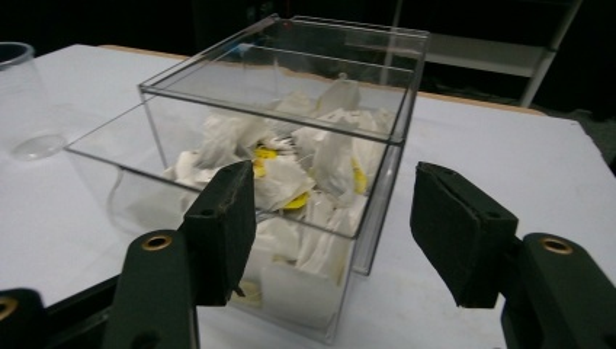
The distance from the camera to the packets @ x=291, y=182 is 0.183 meters.
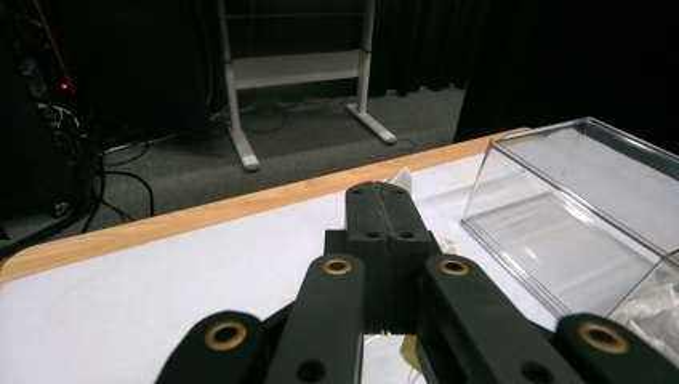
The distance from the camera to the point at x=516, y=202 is 0.327 meters.
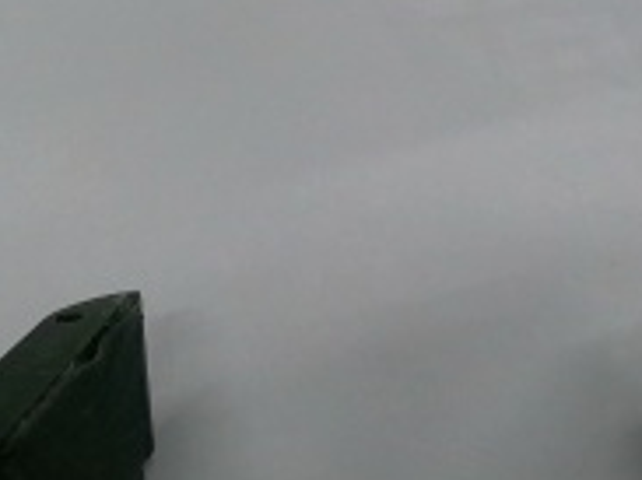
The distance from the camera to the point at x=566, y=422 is 0.114 meters.
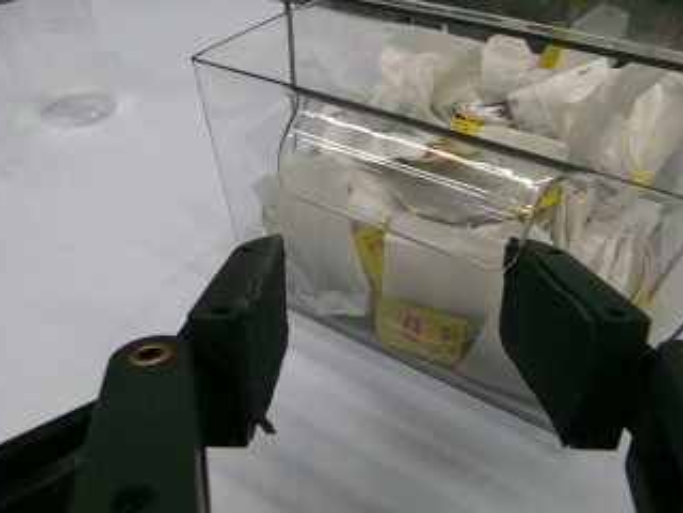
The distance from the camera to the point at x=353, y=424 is 0.167 meters.
